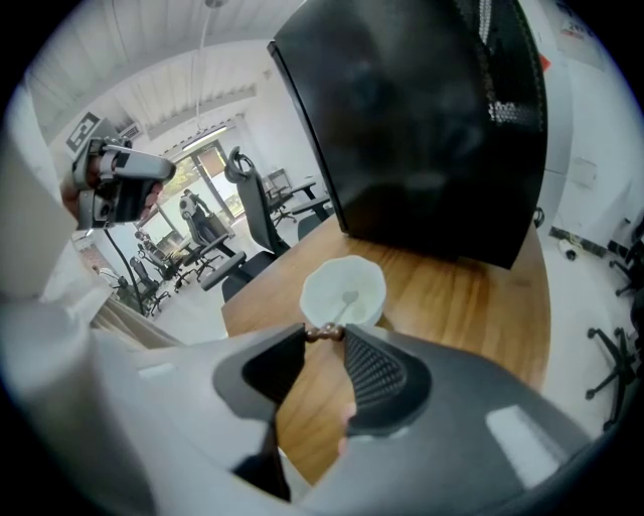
Along the optical axis, point (295, 143) lies beyond the cup at (371, 283) by 2.40 meters.
Checking point (309, 224) against the table at (453, 303), the farther from the camera turns out to be point (309, 224).
By my estimate, point (372, 199) is 0.27 meters from the camera.
The distance between the lens and point (206, 182) is 3.47 meters.
Measured from the camera, point (422, 318) is 0.18 meters away.
The 3D distance between the cup at (371, 283) and the table at (453, 303) comes to 0.14 meters.
The camera's distance to point (267, 187) comes out to 3.58 meters.
From the viewpoint of this photo, point (307, 272) is 0.35 meters away.
